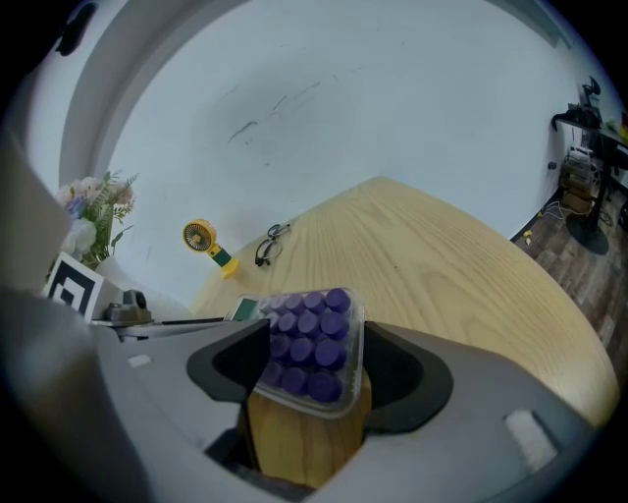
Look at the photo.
Could you figure out which of the spot at pixel column 360, row 147 and the spot at pixel column 428, row 325 is farther away? The spot at pixel column 360, row 147.
How much extra depth does the spot at pixel column 195, row 138 have over the spot at pixel column 339, row 308? 15.4 cm.
When you look at this photo, can you tell me which of the two, the spot at pixel column 198, row 283 or the spot at pixel column 338, row 129, is positioned farther away from the camera that took it? The spot at pixel column 198, row 283.
What's the depth to the spot at pixel column 305, row 132? 27.1 cm.
Between the spot at pixel column 338, row 129 and the spot at pixel column 195, row 138, what's the distance? 33.4 cm.
dist the spot at pixel column 198, row 283 to the spot at pixel column 305, row 132? 63.6 cm.
